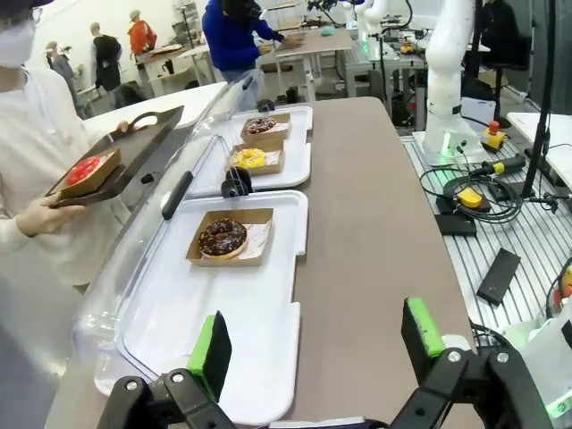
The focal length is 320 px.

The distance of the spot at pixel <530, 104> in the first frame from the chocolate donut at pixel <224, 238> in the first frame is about 168in.
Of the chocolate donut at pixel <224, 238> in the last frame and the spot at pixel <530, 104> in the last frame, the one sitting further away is the spot at pixel <530, 104> in the last frame.
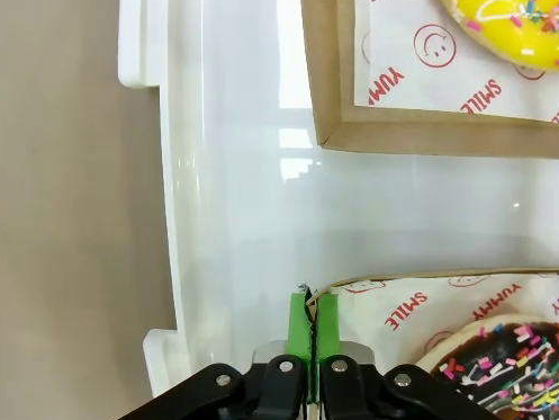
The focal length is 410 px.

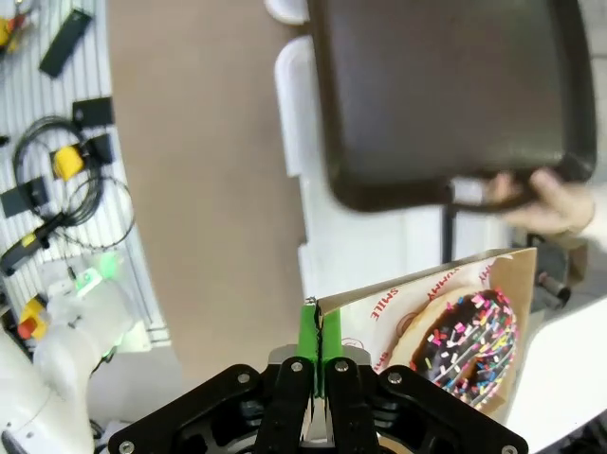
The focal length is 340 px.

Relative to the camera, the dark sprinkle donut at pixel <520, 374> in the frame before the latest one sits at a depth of 5in.
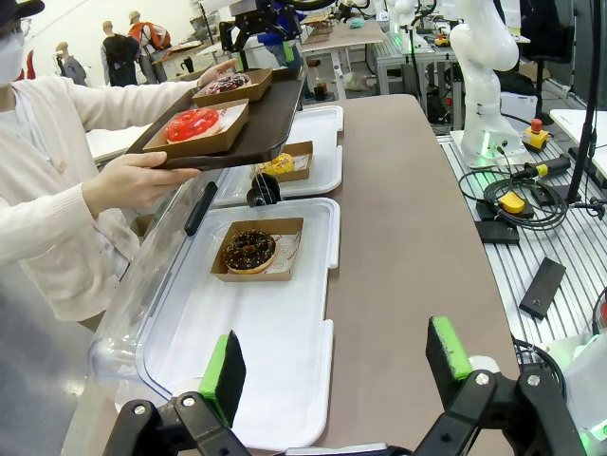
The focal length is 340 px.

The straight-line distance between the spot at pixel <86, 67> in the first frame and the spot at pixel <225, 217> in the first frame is 189in.
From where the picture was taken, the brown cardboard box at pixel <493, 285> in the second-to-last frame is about 7in away.
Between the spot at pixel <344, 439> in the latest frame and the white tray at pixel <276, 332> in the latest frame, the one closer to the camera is the spot at pixel <344, 439> in the latest frame.
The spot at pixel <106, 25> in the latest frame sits 130in from the camera.
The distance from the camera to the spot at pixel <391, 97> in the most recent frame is 41in.
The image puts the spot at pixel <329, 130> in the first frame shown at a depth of 36in.
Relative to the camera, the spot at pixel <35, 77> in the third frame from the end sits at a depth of 7in.
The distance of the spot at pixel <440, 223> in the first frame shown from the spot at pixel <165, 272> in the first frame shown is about 25in.
